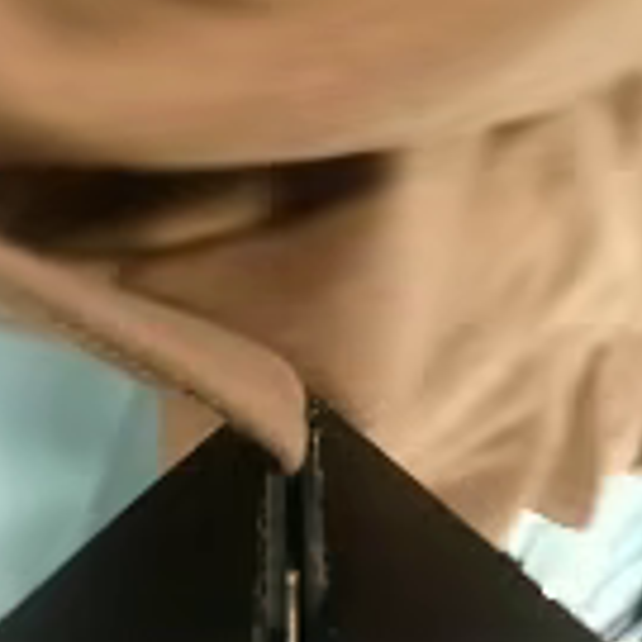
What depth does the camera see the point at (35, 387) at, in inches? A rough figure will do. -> 7 in.
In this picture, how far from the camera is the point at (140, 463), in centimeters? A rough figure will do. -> 22 cm.
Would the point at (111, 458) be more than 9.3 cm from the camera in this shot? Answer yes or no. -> Yes.
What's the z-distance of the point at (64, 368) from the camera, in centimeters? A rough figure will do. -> 19 cm.
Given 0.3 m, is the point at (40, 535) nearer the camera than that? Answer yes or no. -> Yes.
